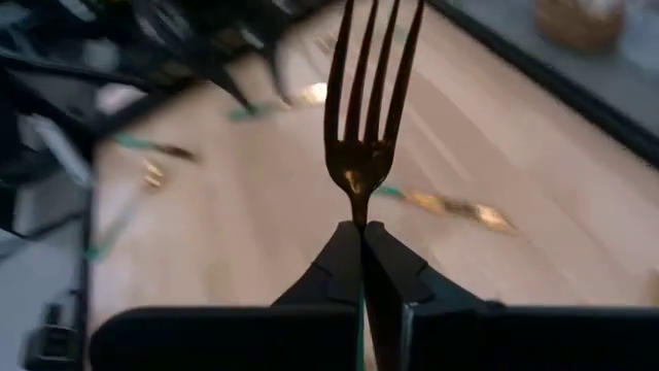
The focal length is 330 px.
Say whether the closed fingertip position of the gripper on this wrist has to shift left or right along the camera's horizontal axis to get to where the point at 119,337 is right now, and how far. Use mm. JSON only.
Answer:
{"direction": "left", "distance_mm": 32}

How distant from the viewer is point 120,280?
1.666ft

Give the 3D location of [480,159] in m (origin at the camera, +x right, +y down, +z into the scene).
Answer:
(0.189, -0.033, 0.416)

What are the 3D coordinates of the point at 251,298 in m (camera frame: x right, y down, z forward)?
(-0.097, 0.141, 0.420)

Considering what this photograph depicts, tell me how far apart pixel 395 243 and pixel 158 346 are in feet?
0.207

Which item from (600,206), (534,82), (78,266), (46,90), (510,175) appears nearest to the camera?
(600,206)

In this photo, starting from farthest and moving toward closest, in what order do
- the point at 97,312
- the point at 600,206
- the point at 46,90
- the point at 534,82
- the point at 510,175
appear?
the point at 46,90
the point at 97,312
the point at 534,82
the point at 510,175
the point at 600,206

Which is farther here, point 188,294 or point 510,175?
point 188,294

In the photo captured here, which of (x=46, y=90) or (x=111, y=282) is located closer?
(x=111, y=282)

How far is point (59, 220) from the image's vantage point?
637 millimetres

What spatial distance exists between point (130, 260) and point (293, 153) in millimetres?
308

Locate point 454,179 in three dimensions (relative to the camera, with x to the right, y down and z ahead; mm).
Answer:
(155, -7, 413)

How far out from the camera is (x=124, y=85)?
64.9 centimetres

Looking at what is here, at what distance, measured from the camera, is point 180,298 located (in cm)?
45.6

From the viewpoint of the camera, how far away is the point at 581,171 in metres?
0.368

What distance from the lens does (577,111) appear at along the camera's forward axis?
40.5 centimetres

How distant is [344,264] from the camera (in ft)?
0.247

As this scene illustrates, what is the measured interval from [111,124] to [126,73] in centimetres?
13.7

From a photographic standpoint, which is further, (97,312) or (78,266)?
(78,266)

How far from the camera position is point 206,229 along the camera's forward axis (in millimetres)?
504

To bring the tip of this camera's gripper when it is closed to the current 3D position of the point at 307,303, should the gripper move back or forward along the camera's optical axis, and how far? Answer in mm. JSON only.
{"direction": "back", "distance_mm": 50}

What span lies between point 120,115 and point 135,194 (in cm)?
23.6

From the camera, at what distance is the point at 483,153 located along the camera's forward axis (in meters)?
0.419

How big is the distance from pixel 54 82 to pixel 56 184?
8.39 inches

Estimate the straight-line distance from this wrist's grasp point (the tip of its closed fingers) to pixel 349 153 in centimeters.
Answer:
3.1

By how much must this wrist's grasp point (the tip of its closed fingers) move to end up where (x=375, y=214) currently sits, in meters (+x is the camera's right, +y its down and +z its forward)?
(0.048, 0.018, 0.316)

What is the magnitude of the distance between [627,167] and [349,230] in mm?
406
